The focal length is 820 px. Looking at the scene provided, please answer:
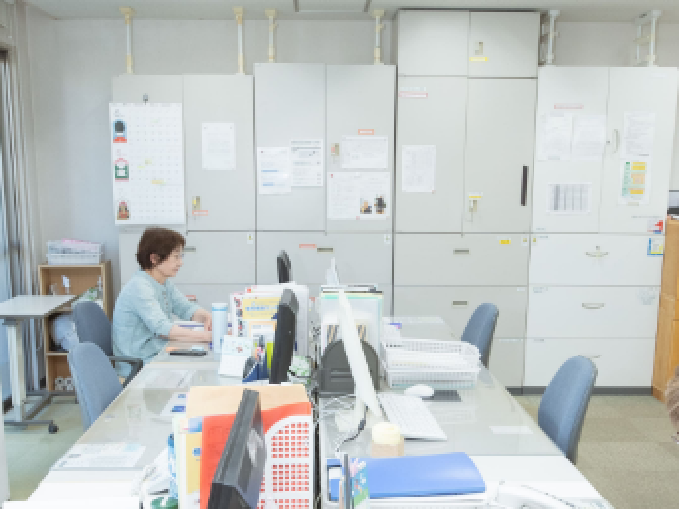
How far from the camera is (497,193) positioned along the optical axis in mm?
5889

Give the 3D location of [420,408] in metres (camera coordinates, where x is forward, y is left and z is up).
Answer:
(2.87, -0.29, -0.55)

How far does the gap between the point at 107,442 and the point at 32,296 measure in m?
3.61

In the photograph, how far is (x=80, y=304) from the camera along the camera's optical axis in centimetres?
419

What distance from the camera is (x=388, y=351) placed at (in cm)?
338

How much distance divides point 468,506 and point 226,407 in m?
0.59

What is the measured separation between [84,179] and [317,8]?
215 cm

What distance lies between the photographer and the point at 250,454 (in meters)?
1.30

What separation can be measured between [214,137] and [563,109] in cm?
241

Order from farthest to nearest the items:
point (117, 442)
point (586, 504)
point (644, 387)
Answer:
1. point (644, 387)
2. point (117, 442)
3. point (586, 504)

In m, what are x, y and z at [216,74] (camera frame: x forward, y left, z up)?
(6.20, 0.90, 1.29)

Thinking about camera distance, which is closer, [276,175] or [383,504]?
[383,504]

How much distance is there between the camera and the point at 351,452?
7.90ft

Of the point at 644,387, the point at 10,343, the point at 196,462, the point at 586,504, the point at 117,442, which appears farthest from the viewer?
the point at 644,387

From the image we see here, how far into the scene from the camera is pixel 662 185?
5920 millimetres

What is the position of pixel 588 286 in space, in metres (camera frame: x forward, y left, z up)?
(5.98, -1.80, -0.24)

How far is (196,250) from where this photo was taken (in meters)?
5.86

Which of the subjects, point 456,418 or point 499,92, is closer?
point 456,418

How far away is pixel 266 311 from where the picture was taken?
3.58 metres

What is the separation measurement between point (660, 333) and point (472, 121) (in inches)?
81.2

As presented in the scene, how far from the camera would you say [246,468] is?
124 centimetres

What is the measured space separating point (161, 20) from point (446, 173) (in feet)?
7.84

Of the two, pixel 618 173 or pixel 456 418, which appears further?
pixel 618 173
